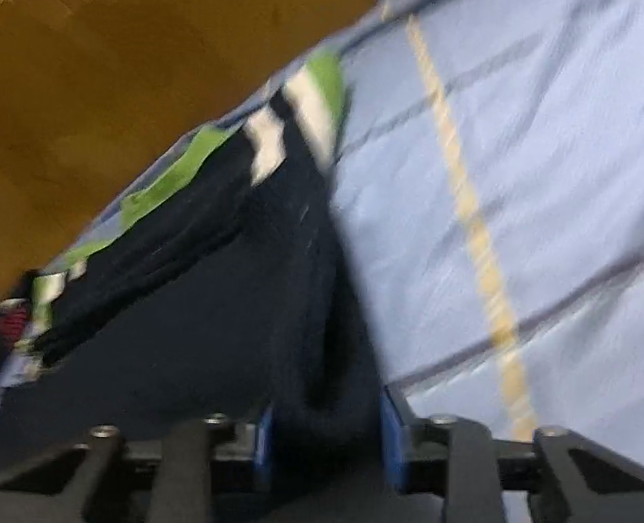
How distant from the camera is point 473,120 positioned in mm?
228

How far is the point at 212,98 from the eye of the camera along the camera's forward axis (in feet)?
1.686

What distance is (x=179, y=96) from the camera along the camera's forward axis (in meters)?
0.513

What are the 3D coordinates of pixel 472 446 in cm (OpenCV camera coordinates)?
(2.7, 3.3, 8.5)

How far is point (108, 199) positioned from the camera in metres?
0.589

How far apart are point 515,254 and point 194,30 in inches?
16.87

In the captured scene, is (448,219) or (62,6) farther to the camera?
(62,6)

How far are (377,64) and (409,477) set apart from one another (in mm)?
323

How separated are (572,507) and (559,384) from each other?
73mm

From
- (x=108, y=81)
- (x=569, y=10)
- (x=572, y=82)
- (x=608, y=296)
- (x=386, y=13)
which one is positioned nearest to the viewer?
(x=608, y=296)

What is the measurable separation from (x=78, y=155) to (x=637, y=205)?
578 mm

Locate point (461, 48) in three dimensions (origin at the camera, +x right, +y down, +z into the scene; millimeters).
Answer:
(85, -131, 286)

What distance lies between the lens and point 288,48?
0.479m

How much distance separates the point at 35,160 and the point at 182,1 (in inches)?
10.73

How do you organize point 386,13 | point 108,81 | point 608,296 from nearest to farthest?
point 608,296
point 386,13
point 108,81

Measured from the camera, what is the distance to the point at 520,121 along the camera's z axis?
0.204m

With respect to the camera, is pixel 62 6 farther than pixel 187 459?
Yes

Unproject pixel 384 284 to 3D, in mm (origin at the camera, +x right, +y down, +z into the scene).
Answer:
(24, 9, 197)

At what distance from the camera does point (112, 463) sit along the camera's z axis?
7.7 centimetres

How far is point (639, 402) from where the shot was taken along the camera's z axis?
10.9 cm

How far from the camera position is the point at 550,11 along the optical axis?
246mm

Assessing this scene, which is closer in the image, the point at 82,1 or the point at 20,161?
the point at 82,1

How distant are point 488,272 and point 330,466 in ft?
0.272
